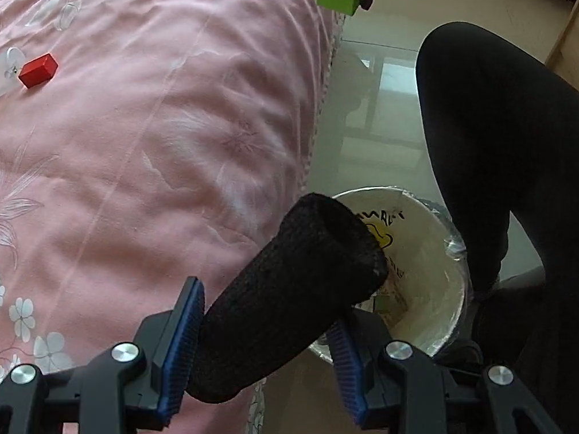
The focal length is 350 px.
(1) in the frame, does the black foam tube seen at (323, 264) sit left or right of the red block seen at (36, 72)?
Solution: right
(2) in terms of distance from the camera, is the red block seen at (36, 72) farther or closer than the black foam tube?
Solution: farther
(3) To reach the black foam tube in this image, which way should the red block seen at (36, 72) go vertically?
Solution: down
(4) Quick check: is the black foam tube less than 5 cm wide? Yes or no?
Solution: yes
